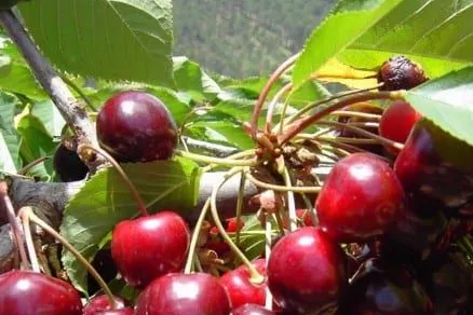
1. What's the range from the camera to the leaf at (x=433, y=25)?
310mm.
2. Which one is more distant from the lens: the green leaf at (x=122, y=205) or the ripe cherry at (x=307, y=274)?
It's the green leaf.
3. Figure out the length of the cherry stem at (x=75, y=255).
That's around 38mm.
